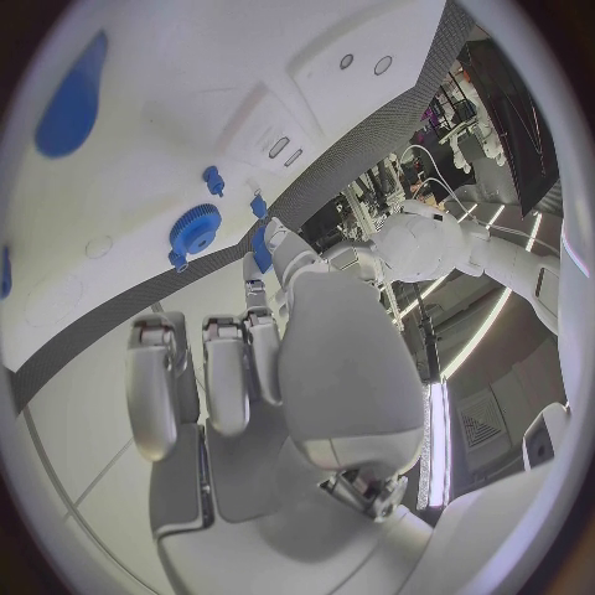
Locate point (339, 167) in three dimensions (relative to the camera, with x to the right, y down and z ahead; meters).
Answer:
(0.109, -0.240, 0.333)

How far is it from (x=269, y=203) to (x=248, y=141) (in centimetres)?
16.9

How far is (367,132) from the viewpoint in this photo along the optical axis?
23.4cm

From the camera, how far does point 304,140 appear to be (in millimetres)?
156

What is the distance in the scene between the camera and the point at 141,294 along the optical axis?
0.194 meters

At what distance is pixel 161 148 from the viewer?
0.221 ft

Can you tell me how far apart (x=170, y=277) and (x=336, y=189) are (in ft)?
1.683

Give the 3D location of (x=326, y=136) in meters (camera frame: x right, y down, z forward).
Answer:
(0.045, -0.166, 0.175)

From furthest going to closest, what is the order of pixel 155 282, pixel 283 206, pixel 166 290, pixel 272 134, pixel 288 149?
pixel 283 206 > pixel 166 290 > pixel 155 282 > pixel 288 149 > pixel 272 134

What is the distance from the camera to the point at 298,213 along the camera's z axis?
486 mm

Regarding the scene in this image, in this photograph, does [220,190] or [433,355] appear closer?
[220,190]

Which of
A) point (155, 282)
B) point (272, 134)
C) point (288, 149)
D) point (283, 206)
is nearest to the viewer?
point (272, 134)

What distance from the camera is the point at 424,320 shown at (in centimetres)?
56.9

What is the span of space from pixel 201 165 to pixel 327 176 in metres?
0.322

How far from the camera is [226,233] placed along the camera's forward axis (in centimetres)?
26.1

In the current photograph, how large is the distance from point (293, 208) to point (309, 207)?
0.399 feet

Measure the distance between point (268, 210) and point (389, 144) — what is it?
1.272 feet

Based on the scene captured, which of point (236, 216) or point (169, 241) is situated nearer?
point (169, 241)

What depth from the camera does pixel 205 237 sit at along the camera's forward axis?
0.169m

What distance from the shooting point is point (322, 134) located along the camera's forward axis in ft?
0.541

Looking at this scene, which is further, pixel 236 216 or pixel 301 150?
pixel 236 216

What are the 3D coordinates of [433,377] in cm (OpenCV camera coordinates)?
(54.0, 24.3, 47.8)

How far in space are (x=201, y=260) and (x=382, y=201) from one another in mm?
711
